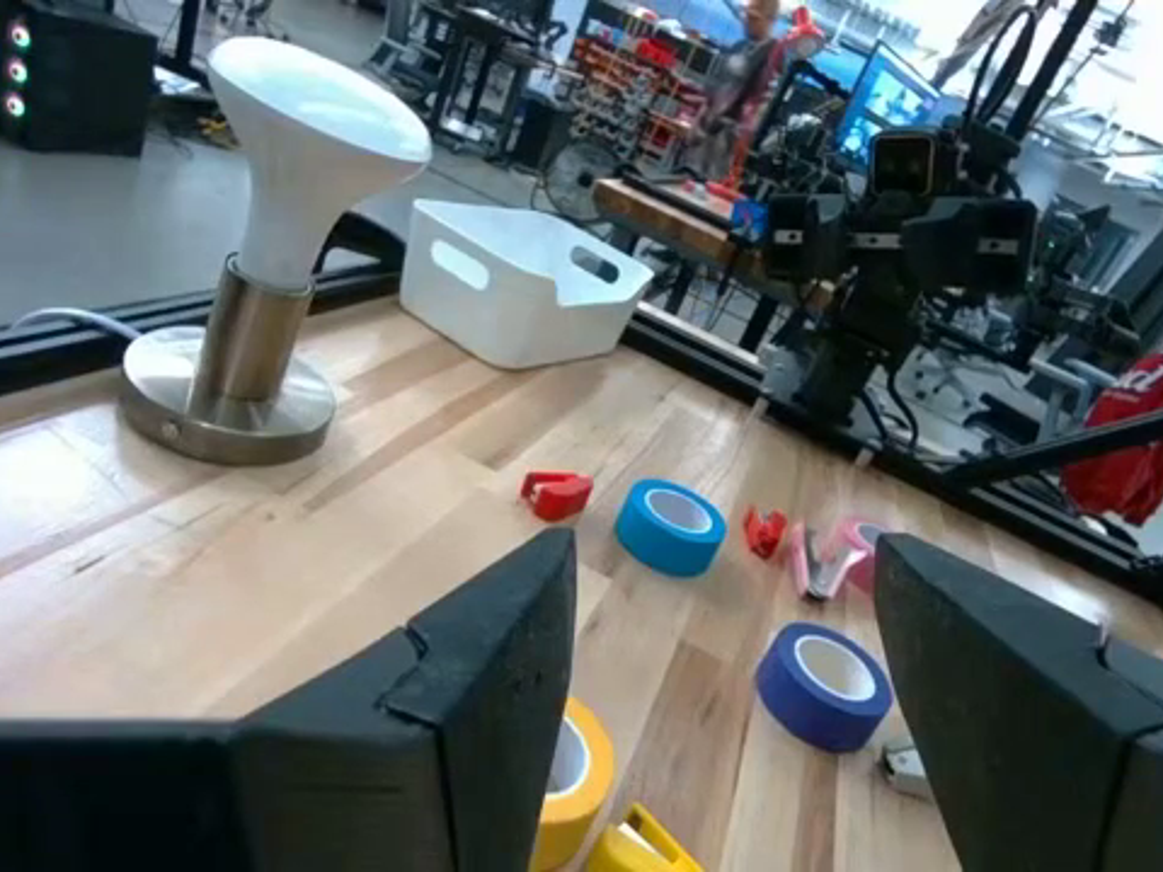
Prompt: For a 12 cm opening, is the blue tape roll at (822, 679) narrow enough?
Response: Yes.

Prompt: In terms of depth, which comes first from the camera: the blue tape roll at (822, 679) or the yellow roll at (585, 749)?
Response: The yellow roll.

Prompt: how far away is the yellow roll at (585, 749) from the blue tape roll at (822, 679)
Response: roughly 5.8 in

